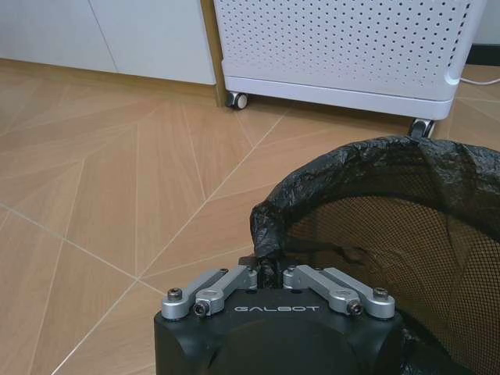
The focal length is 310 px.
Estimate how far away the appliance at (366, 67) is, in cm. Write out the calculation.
Actual span ~ 53.9 cm
Endpoints: (223, 67), (463, 67)
Span in pixels = 463 - 223 = 240 px
Distance = focal length * actual span / span in pixels = 310 * 53.9 / 240 = 69.6 cm
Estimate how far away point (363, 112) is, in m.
0.80
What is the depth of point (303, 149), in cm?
72.0
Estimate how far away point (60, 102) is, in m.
1.09
